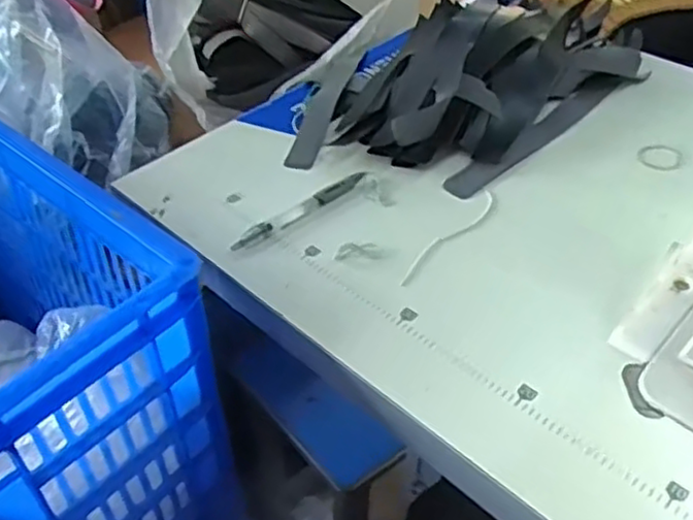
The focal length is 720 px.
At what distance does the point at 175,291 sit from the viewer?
0.495 meters

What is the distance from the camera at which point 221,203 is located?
627mm

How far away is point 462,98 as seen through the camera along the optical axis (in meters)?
0.671

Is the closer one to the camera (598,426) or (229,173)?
(598,426)

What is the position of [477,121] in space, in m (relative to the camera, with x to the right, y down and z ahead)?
(0.123, -0.130, 0.681)

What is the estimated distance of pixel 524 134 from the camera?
2.284 ft

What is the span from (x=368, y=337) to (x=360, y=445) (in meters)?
0.338

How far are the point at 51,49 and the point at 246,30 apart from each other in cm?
36.4

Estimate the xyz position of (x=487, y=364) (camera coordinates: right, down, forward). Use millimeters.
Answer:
(95, 71, 491)

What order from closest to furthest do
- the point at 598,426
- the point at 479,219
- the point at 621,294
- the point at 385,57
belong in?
the point at 598,426
the point at 621,294
the point at 479,219
the point at 385,57

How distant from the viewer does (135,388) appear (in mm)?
532

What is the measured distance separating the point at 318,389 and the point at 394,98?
362 mm

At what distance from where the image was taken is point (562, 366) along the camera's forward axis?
49.2 centimetres

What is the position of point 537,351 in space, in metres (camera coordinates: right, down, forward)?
(0.131, 0.063, 0.502)

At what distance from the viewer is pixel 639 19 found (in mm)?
1373

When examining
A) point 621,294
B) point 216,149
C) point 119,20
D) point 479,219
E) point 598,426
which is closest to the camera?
point 598,426

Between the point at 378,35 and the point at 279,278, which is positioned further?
the point at 378,35

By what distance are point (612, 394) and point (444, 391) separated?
107 mm

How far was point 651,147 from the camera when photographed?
0.677m

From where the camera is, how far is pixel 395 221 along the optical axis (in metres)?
0.602

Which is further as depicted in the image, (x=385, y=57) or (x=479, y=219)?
(x=385, y=57)

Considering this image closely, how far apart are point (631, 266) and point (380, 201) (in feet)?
0.672

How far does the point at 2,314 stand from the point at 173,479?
0.389 metres
